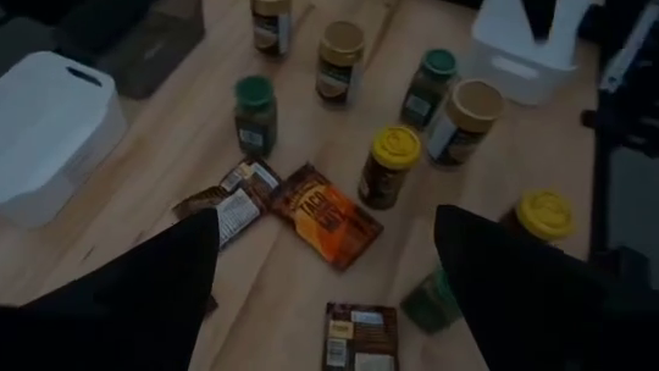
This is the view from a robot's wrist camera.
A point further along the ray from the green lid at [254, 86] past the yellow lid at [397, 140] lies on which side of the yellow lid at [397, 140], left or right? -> Right
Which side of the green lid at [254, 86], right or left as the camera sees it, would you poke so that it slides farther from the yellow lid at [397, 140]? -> Right
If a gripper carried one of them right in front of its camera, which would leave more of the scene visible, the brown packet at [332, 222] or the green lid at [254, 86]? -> The green lid
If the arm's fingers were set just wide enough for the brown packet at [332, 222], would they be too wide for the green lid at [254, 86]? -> Yes
